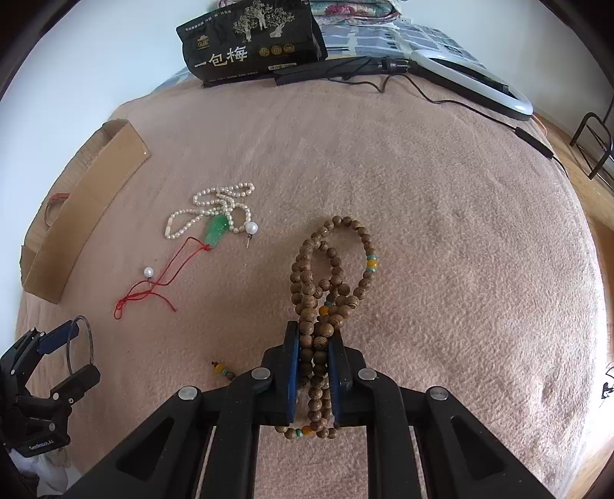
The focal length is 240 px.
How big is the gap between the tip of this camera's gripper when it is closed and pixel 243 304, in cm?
4.7

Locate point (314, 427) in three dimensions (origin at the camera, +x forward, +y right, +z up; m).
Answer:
(0.104, 0.003, -0.085)

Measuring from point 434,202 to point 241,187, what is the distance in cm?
15.6

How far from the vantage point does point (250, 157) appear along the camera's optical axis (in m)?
0.20

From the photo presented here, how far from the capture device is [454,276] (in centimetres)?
13.4

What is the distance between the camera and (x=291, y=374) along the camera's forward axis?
0.08 m

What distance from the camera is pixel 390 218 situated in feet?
0.52

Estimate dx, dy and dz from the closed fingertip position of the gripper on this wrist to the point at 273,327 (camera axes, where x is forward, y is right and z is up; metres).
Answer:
(0.008, -0.022, 0.000)

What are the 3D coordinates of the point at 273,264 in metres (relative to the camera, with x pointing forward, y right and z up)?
(0.153, -0.023, 0.001)

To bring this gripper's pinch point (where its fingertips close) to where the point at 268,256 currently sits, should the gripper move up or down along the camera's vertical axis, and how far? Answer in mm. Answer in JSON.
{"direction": "up", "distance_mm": 43}

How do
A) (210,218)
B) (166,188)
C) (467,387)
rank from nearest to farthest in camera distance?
1. (467,387)
2. (210,218)
3. (166,188)

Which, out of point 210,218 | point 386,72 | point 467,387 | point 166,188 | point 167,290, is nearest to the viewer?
point 467,387

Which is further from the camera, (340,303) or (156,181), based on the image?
(156,181)

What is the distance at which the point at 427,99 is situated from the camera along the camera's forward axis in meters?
0.22

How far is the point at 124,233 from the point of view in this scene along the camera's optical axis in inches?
7.45

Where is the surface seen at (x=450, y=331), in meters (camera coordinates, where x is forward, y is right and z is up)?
(0.121, 0.087, -0.040)

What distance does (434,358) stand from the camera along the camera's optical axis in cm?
11.8

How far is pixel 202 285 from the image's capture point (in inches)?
6.06

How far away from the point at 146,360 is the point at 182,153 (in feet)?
0.73

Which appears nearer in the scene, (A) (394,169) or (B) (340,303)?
(B) (340,303)

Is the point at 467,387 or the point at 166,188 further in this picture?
the point at 166,188

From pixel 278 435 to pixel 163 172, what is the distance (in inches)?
10.78

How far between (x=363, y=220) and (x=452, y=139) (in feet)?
0.50

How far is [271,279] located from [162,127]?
336mm

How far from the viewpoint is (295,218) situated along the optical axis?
0.542 ft

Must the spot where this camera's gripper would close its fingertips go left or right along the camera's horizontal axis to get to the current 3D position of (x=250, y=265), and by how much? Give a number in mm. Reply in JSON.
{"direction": "left", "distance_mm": 40}

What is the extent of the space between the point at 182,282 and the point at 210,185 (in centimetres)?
9.2
